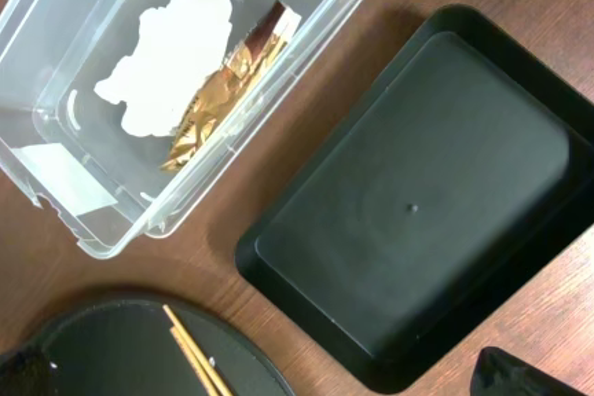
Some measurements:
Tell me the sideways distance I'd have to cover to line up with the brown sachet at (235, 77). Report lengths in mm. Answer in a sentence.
The off-center distance of the brown sachet at (235, 77) from the gripper centerline is 20 mm to the left.
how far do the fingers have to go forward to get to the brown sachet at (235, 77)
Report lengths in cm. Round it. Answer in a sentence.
In the pointing direction, the distance still to close between the jaws and the brown sachet at (235, 77) is 31 cm.
